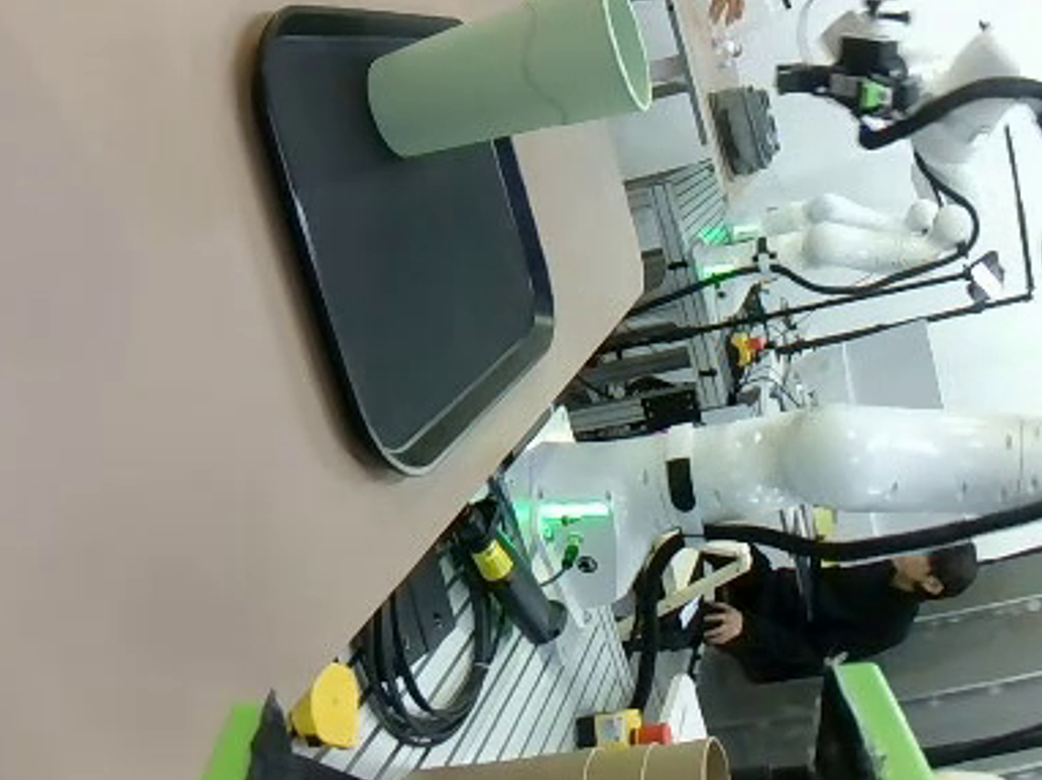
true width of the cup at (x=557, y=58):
6.8 centimeters
